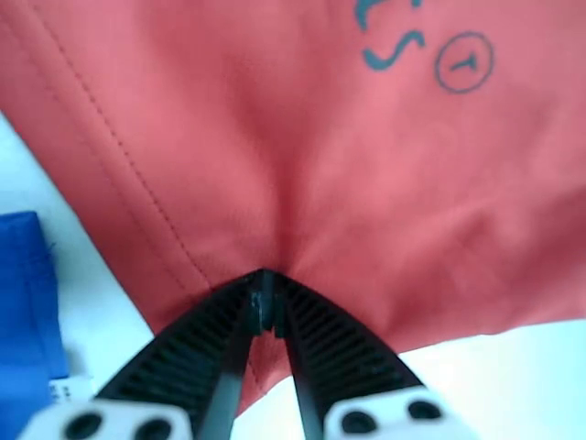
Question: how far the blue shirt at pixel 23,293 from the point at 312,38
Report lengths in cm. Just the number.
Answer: 9.5

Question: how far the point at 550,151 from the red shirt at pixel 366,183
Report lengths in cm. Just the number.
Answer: 5.0

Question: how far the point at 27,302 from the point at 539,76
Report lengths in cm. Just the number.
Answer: 13.8

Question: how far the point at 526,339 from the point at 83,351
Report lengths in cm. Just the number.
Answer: 13.7

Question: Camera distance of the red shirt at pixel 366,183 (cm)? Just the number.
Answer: 10.4

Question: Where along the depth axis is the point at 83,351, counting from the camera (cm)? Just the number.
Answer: 12.6

